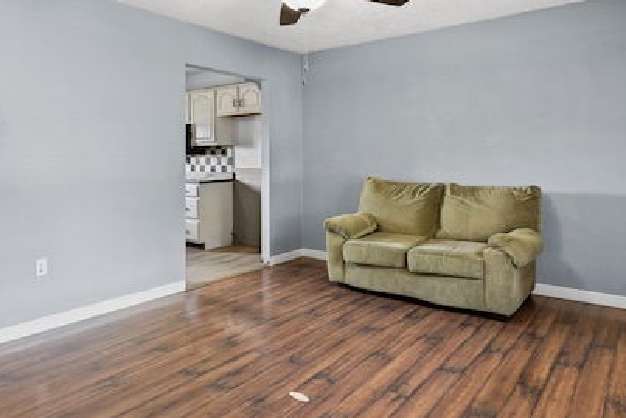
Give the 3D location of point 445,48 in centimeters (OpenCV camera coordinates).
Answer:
(130, -161, 470)

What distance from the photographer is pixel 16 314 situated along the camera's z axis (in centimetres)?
308

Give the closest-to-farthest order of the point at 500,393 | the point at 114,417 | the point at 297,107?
the point at 114,417
the point at 500,393
the point at 297,107

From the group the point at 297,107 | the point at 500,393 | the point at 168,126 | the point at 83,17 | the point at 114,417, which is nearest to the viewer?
the point at 114,417

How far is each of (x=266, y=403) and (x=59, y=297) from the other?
1873 mm

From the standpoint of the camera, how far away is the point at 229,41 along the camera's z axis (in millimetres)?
4582

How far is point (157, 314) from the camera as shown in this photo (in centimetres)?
364

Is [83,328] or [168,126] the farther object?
[168,126]

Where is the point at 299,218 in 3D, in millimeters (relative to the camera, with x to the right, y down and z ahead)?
(-191, 100, 5783)

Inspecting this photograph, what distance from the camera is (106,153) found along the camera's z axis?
3.55 metres

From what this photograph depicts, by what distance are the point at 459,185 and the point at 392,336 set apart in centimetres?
188

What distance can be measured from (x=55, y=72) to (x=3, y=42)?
37cm

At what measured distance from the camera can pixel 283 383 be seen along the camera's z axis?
105 inches

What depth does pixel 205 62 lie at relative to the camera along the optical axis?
4334mm

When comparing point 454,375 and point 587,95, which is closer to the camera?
point 454,375

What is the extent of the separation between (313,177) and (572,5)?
3061 millimetres

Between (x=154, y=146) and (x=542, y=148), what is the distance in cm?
341

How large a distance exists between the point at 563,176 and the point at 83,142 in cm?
399

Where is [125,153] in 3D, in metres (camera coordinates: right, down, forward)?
(-1.55, -0.46, 3.69)

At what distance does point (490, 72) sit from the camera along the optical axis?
4.50 m

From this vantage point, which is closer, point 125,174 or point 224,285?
point 125,174

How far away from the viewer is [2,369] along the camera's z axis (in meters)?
2.67

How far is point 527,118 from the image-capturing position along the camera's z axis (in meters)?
4.37
